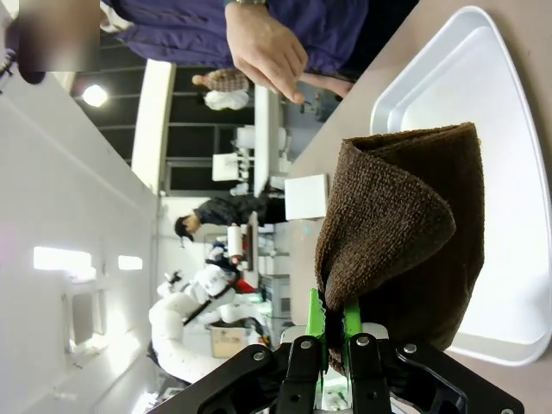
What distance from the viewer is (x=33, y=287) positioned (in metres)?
1.832

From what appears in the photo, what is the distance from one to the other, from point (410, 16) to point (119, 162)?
416.3 cm

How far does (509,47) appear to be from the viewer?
0.682 ft

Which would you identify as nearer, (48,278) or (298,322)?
(298,322)

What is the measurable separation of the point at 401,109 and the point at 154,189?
5286 millimetres

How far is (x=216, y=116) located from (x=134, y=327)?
13.611ft

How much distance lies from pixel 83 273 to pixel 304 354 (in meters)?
3.249

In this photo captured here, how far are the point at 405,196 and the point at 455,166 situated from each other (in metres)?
0.032

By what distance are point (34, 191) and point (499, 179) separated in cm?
263.7

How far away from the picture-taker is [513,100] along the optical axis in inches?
8.68

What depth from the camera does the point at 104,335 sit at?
2989mm

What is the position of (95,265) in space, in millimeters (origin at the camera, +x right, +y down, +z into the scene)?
(-1887, 524, 2997)

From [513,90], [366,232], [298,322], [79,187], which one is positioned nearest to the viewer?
[366,232]

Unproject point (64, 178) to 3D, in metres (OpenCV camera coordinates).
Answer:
(-1.864, -0.345, 2.403)

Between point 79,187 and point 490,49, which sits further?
point 79,187

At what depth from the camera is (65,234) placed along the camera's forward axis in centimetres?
241.5

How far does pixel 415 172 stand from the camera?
4.32 inches

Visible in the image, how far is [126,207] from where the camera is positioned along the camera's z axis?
157.59 inches

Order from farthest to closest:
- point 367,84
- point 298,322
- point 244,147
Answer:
point 244,147, point 298,322, point 367,84

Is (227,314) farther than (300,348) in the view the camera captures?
Yes

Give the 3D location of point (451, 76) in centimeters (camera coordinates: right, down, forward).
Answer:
(21.6, -16.7, 30.8)

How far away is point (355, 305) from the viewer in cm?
11.5

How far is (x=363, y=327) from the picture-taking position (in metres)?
0.107
